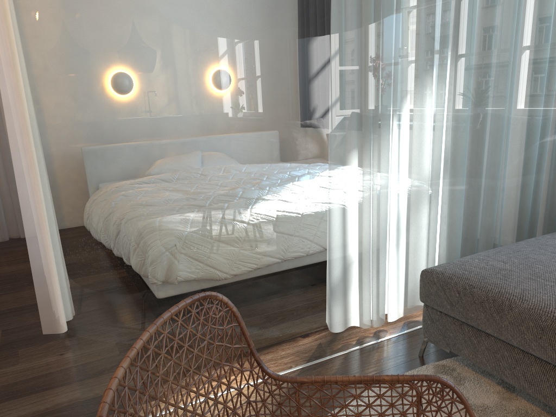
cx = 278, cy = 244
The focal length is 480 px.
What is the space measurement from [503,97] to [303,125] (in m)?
1.06

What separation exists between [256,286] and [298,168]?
0.47 metres

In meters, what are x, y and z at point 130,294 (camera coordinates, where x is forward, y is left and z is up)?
(1.60, 0.49, -0.16)

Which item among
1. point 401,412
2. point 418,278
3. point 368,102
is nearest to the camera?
point 401,412

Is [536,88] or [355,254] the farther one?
[536,88]

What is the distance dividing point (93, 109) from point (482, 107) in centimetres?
164

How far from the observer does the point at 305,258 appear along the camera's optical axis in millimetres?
1896

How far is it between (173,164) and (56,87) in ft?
1.31

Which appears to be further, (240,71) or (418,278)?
(418,278)

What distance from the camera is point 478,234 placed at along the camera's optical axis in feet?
7.66

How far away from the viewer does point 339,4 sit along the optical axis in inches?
67.0

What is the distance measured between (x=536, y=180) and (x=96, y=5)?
2.15 metres

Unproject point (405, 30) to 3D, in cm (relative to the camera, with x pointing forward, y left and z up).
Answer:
(186, -49, 83)

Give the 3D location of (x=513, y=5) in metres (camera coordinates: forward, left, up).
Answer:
(2.08, -1.02, 1.04)

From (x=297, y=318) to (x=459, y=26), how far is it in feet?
4.50

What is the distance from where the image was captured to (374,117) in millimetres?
1887

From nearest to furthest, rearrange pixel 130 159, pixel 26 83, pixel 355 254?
pixel 26 83
pixel 130 159
pixel 355 254

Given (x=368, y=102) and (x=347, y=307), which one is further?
(x=347, y=307)

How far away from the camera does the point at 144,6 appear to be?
1414 mm

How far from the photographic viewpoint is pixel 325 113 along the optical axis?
1.78m

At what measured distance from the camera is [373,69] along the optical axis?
1832mm

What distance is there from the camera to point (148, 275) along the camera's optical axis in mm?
1617

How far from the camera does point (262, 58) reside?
1.62 metres
